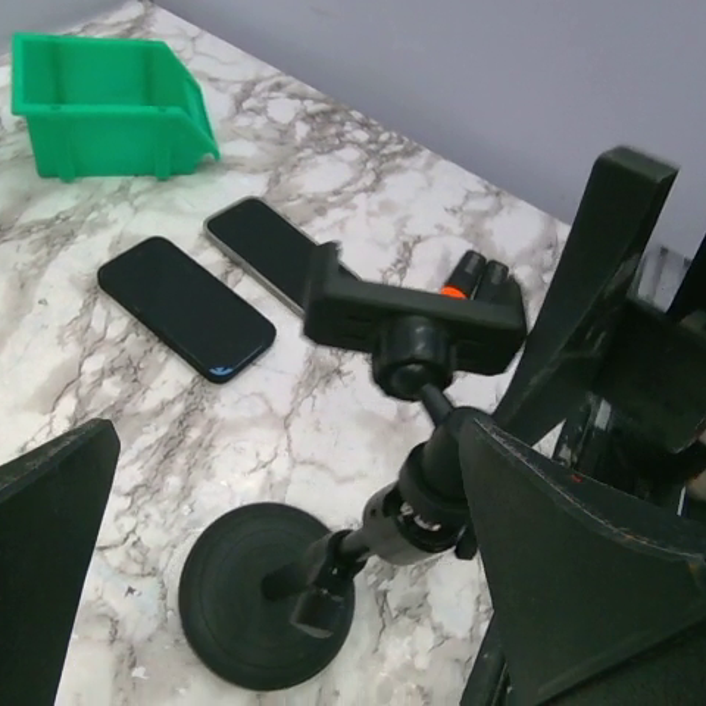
If the image were spun half a turn in its own plane, would the phone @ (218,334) lie to the right or left of the marble?
A: left B: right

A

If the camera image is displayed rotated a half-turn, which side, right or left, would the marble be on relative to the phone?
A: right B: left

A

